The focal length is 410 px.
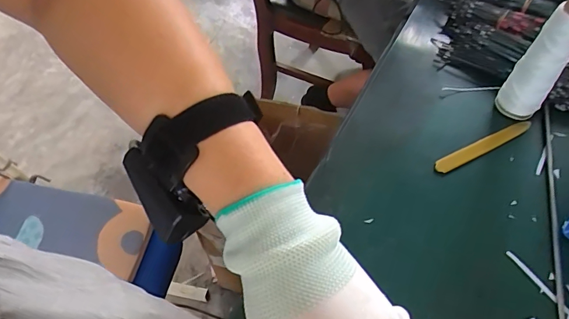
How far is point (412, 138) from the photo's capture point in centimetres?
57.3

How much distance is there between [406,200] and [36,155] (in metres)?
1.46

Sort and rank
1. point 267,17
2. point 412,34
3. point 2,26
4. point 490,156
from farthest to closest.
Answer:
point 2,26 > point 267,17 > point 412,34 > point 490,156

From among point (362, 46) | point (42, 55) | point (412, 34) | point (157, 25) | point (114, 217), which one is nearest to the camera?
point (157, 25)

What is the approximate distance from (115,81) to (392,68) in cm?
48.8

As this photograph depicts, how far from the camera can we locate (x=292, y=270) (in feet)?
0.70

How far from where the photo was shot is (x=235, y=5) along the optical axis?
2.09 metres

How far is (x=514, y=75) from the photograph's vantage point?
56.1 cm

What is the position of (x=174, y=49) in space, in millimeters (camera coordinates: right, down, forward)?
(-68, -68, 250)

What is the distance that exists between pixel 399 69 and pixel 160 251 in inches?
24.97

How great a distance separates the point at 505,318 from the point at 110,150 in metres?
1.35

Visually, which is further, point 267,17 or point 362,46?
point 267,17

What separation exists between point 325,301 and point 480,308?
1.025 ft

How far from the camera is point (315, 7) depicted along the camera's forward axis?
3.834 ft

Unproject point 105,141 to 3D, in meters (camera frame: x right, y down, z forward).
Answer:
(-0.650, -0.067, 1.473)

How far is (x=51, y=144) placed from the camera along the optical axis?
1552 millimetres

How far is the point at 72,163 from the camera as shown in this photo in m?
1.47

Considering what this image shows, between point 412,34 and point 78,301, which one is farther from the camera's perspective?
point 412,34

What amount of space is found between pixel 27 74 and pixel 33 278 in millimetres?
1728

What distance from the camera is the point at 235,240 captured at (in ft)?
0.76

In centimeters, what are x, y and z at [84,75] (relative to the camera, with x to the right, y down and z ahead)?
(-13.0, -5.4, 26.4)

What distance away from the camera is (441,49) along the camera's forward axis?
66.8 cm

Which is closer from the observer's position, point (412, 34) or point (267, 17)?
point (412, 34)
